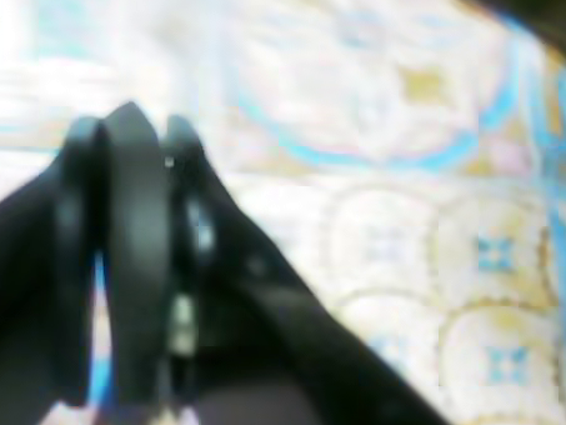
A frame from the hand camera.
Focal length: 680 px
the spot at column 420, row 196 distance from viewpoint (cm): 17.9
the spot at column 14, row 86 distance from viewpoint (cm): 17.3
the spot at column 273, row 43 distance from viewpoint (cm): 18.6
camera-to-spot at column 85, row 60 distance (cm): 17.8
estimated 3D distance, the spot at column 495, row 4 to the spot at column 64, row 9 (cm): 11.7
